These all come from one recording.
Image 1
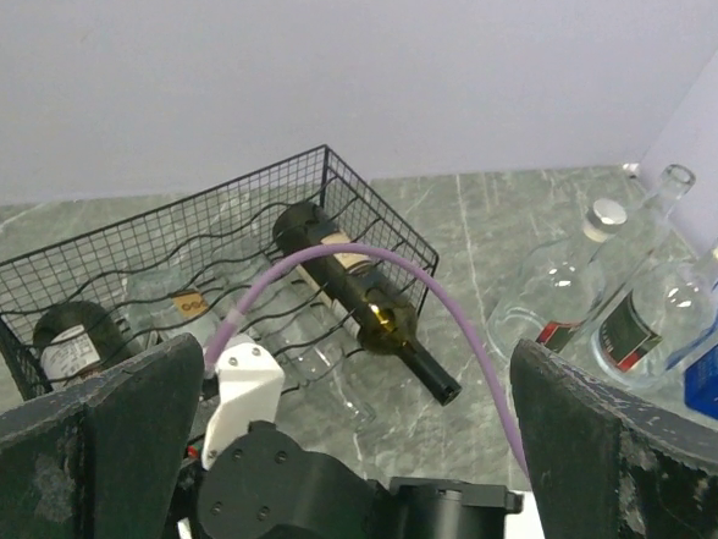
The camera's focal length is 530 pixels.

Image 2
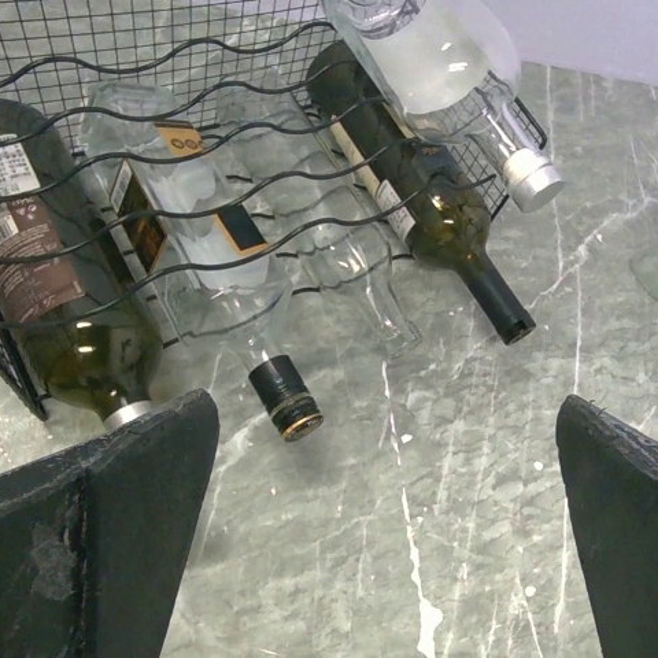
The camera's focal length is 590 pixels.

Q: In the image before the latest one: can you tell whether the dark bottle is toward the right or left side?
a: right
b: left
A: b
